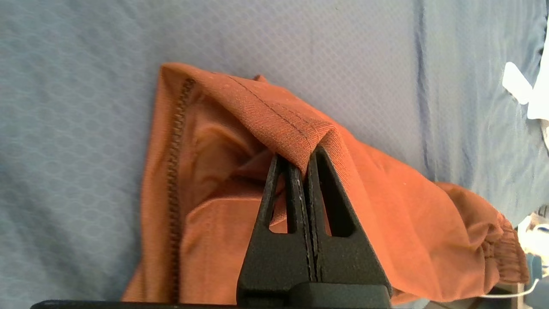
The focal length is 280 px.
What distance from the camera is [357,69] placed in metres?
0.257

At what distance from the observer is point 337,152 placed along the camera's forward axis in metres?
0.133

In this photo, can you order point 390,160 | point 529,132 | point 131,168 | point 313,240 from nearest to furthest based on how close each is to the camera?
point 313,240 < point 131,168 < point 390,160 < point 529,132

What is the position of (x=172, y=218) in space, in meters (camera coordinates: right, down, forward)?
(-0.057, 0.033, 0.155)

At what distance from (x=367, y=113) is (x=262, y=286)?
9.19 inches

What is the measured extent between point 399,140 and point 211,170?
0.231m

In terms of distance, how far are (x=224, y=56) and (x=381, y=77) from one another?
0.173m

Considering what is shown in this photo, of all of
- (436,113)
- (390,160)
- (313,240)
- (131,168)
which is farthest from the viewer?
(436,113)

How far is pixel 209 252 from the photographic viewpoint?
16.4 centimetres

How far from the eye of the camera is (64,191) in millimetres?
136

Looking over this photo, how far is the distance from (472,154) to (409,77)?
0.221m

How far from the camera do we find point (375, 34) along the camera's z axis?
0.876 ft

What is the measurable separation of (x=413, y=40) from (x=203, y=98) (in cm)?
26.6

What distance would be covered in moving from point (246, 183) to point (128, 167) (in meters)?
0.065

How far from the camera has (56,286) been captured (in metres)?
0.139

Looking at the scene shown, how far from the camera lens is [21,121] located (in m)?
0.125

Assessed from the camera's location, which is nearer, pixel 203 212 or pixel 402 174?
pixel 203 212

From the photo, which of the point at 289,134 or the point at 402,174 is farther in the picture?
the point at 402,174

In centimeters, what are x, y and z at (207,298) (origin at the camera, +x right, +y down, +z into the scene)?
(-3.9, 8.2, 16.3)

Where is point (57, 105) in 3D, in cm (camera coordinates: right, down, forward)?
(-10.3, -2.5, 13.2)

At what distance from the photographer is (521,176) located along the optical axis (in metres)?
0.607

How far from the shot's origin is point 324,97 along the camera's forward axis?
23.5 cm

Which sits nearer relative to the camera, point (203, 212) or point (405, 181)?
point (203, 212)
